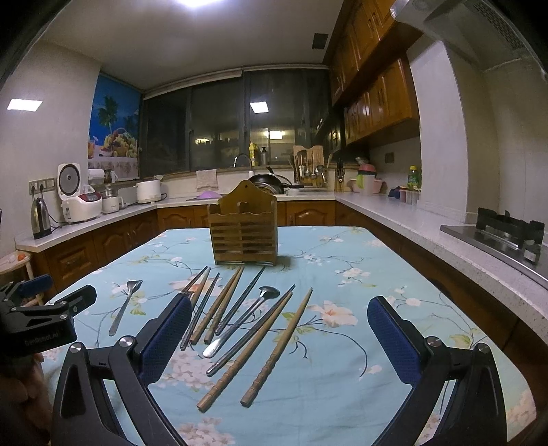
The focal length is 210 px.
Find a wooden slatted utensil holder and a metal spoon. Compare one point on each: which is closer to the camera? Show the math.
Wooden slatted utensil holder: at (244, 217), depth ≈ 43.6 cm
Metal spoon: at (267, 291), depth ≈ 34.9 cm
Comparison: 34.9 < 43.6
Closer to the camera: metal spoon
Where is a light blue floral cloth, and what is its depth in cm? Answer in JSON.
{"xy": [334, 387], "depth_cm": 15.8}
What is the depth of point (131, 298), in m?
0.304
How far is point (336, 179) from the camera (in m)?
1.810
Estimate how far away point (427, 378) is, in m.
0.042
